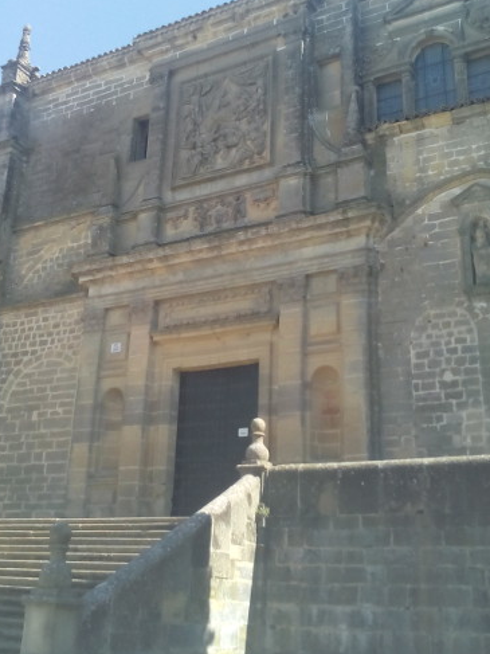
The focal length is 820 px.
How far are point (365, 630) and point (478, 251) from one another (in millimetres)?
6181

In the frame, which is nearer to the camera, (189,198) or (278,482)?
(278,482)

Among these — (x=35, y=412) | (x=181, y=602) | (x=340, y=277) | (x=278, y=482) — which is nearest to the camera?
(x=181, y=602)

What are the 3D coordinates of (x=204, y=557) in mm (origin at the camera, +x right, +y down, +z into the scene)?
(-432, 2455, 8866)

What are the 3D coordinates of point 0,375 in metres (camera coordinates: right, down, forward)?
(-5.06, 1.00, 16.90)

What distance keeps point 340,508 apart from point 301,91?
8497 millimetres

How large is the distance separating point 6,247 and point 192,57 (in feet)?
19.2

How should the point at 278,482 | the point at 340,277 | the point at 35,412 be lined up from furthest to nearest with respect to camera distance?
the point at 35,412 > the point at 340,277 > the point at 278,482

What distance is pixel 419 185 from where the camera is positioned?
1363 centimetres

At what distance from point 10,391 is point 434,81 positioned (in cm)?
1019

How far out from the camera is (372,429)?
1251 cm

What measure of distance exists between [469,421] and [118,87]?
10995 millimetres

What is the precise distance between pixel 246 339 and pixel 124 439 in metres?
2.82

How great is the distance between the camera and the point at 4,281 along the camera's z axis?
58.5 ft

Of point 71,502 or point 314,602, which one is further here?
point 71,502

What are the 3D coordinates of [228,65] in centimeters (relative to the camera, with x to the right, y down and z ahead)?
(-33, -534, 1653)

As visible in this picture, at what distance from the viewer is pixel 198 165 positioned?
16.0m

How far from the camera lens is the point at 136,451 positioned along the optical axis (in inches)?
567

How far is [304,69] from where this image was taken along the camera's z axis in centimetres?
1536

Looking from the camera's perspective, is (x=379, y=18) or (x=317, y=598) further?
(x=379, y=18)

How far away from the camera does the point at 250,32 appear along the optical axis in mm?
16424

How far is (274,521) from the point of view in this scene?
1007cm

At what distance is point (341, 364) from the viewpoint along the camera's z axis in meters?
13.1
